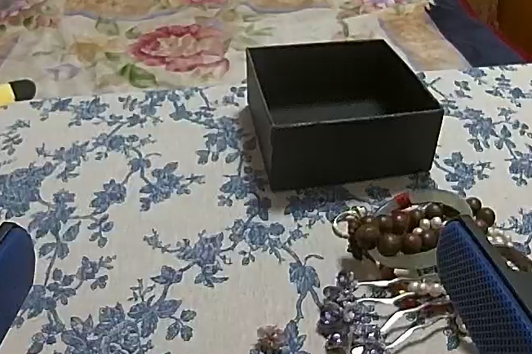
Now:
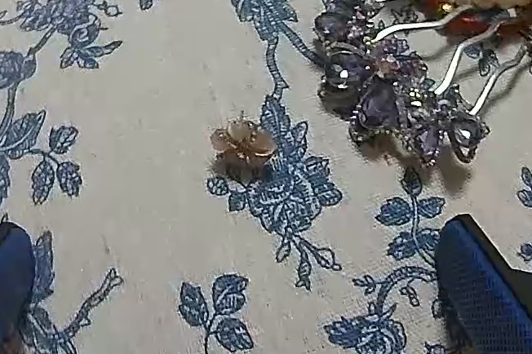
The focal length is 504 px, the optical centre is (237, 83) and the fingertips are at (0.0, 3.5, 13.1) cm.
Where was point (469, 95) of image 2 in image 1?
[393, 338]
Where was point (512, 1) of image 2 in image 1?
[439, 293]
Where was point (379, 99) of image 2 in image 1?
[341, 331]
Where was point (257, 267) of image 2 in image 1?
out of view
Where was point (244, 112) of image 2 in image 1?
[277, 324]
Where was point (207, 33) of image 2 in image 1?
[272, 284]
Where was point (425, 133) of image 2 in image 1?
[357, 350]
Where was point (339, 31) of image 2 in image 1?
[333, 296]
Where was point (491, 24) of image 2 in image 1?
[421, 304]
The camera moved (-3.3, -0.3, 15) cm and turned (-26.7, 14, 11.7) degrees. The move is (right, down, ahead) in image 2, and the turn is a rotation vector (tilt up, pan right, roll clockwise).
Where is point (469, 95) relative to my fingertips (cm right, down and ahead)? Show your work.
In image 1: (393, 338)
Lens distortion: too large to triangulate
Depth by eye ≈ 13.9 cm
Right of the camera ≈ 6.9 cm
Down from the camera ≈ 0.4 cm
Offset = (right, down, depth) - fingertips = (6.9, 0.4, 13.9) - (0.0, 3.5, 13.1) = (6.9, -3.1, 0.8) cm
Would closing now pinch that exact spot? no
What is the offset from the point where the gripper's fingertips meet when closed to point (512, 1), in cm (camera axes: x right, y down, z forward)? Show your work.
In image 1: (439, 293)
Lens distortion: large, but it mostly cancels out here
With the camera's turn undone = (439, 293) rotated by (26.7, -14, -11.7) degrees = (308, 15)
Shift in x = 308 - 512 = -204 px
Pixels from centre = 308 - 237 = 71 px
Depth = (focal length * move right - pixels from centre * move ahead) / shift = (504 * (-3.3) - 71 * 15) / (-204) = (-1663.2 - 1065) / (-204) = -2728.2 / (-204) = 13.4 cm
Right of the camera ≈ 8.3 cm
Down from the camera ≈ -2.5 cm
Offset = (right, down, depth) - fingertips = (8.3, -2.5, 13.4) - (0.0, 3.5, 13.1) = (8.3, -6.0, 0.3) cm
Would closing now pinch that exact spot? no
